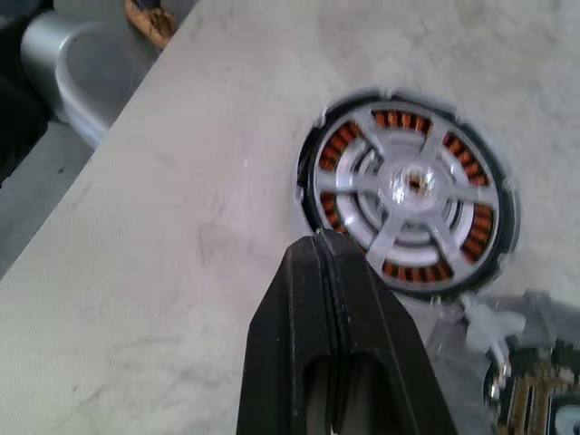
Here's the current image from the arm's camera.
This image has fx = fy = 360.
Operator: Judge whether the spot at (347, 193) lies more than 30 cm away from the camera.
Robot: No.
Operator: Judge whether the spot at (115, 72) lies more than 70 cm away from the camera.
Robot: No.
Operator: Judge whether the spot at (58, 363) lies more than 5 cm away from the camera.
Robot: Yes.
